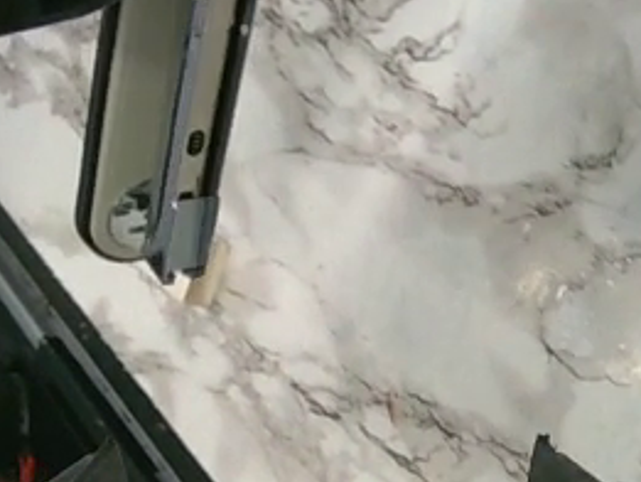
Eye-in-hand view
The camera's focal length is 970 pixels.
How far away does point [372, 436] sit from the point where this was shot?

35.2 centimetres

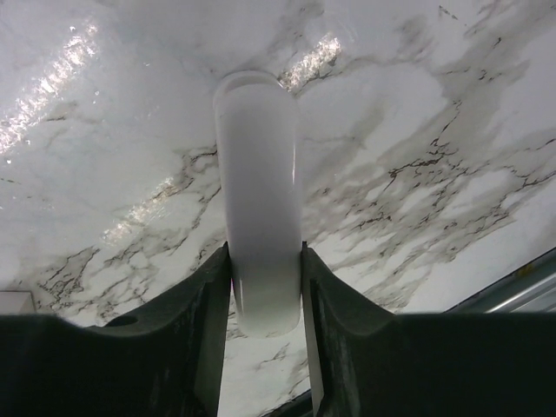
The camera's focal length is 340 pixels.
How far away does point [111, 13] sit from the point where this was shot?

11.5 centimetres

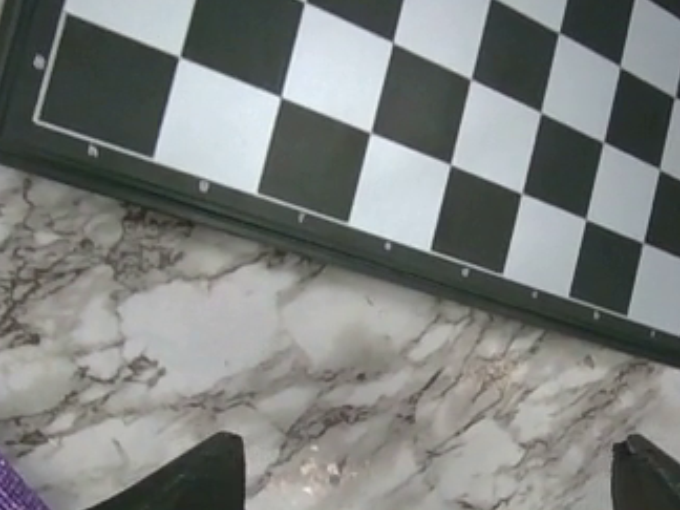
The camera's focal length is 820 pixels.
How far away does point [70, 324] sit from the point where this was shot?

29.3 centimetres

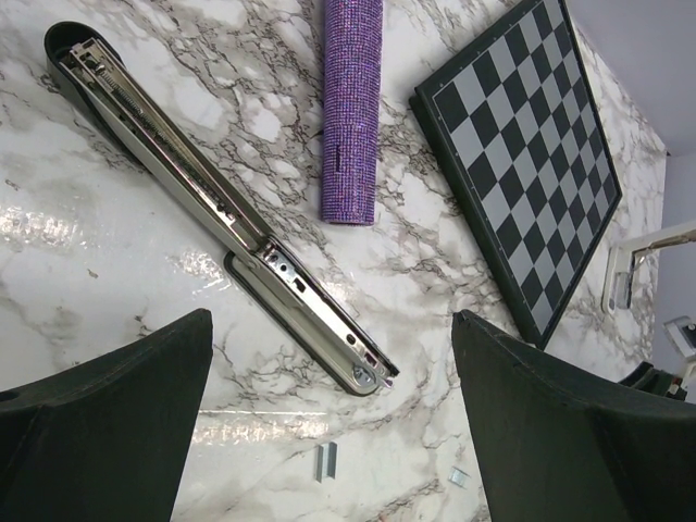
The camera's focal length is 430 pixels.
How far away does point [47, 24] sit from the point where this was shot?

20.9 centimetres

